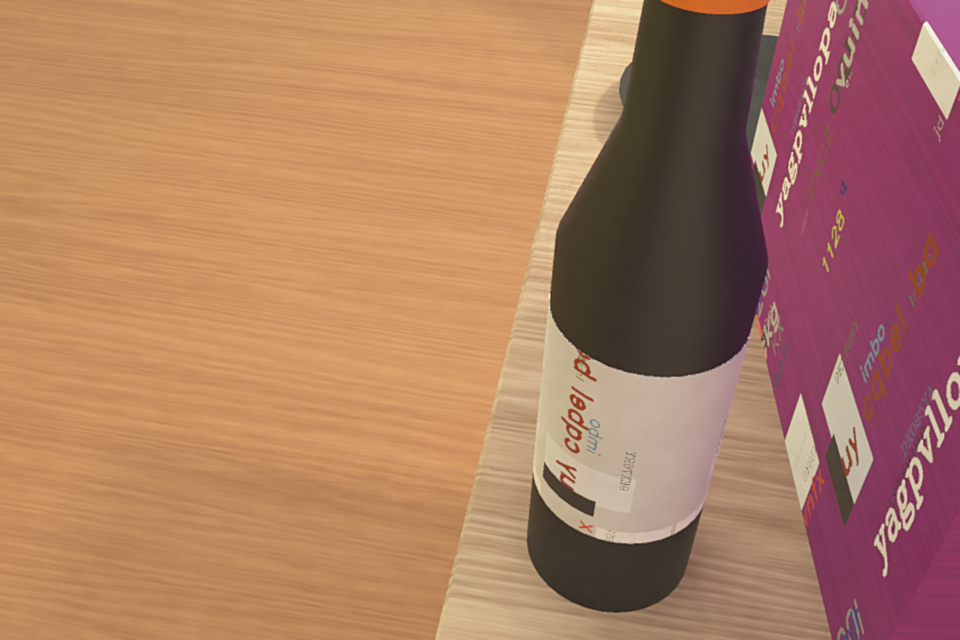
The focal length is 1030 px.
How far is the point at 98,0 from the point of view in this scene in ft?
7.664

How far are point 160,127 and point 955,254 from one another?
6.045ft

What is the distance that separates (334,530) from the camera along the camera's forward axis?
1.246 meters

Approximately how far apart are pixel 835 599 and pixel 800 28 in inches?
9.14

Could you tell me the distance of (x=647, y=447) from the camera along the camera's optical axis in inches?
11.94

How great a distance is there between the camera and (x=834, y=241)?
37.3 cm

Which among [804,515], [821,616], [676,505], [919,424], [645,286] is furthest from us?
[804,515]

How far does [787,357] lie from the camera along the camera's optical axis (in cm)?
42.5

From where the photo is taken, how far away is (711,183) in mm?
257

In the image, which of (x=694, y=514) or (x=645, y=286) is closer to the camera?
(x=645, y=286)

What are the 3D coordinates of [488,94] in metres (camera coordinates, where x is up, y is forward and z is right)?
(0.452, 2.063, 0.017)

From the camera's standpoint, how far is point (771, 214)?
1.517 ft

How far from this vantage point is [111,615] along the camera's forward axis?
3.772 ft

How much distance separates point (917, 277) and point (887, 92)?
0.223ft

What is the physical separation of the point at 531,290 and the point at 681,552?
0.574 feet

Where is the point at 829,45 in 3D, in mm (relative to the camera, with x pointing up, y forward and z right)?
(104, 391, 133)

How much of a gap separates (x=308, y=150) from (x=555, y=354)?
64.92 inches

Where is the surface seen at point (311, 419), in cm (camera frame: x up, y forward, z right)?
(-13.4, 138.3, -22.6)

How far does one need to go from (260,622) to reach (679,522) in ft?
2.994

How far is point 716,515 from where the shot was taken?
0.394 metres

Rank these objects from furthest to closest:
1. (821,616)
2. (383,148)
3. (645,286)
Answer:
(383,148), (821,616), (645,286)

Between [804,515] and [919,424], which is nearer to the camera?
[919,424]

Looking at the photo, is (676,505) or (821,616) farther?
(821,616)
